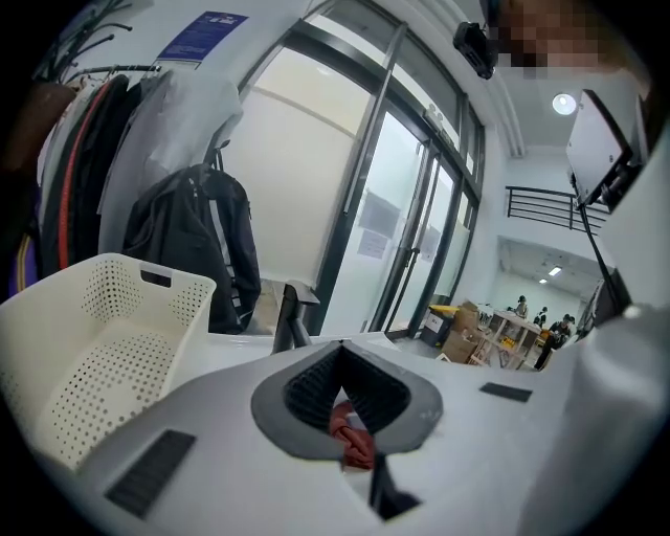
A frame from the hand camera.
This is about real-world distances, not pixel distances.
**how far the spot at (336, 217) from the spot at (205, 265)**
0.913 meters.

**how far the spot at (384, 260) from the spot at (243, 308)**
1.264 meters.

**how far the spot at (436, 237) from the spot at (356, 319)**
1.402 meters.

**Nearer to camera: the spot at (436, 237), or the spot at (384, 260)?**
The spot at (384, 260).

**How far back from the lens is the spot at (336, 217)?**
1.106 meters.

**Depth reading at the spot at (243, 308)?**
0.499 meters.

